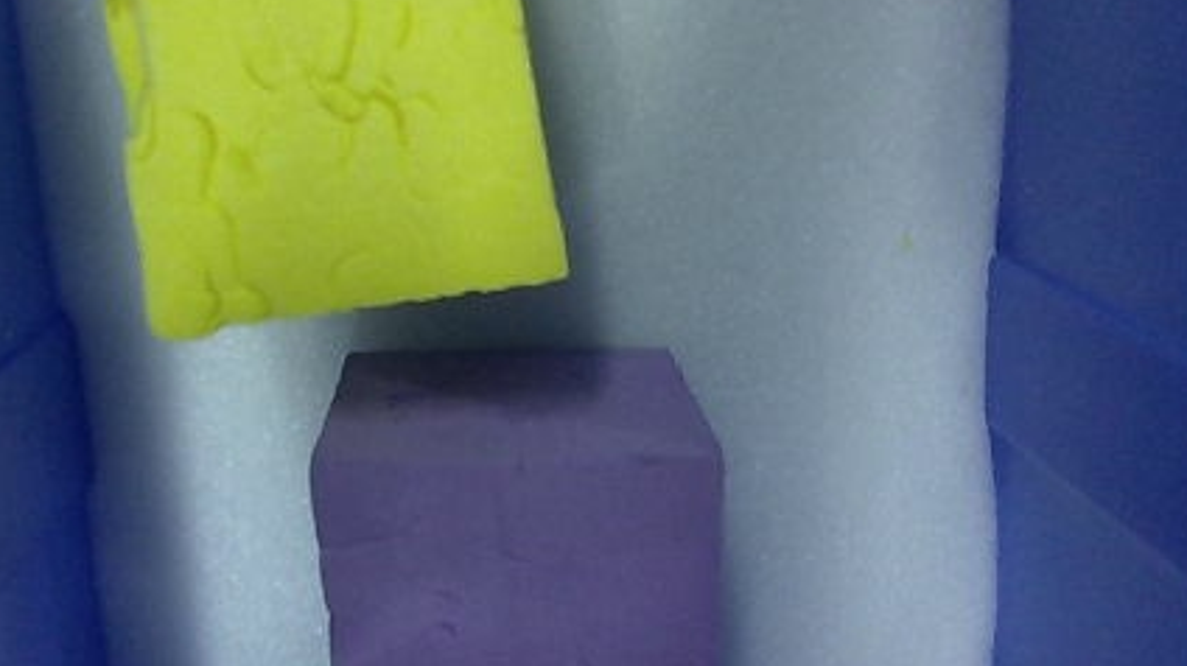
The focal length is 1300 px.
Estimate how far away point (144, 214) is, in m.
0.178
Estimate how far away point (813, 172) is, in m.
0.231
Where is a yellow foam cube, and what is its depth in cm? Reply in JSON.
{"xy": [309, 62], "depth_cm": 17.4}
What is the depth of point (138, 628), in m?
0.253
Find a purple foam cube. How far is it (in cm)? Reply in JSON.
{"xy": [522, 625], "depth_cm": 18.9}
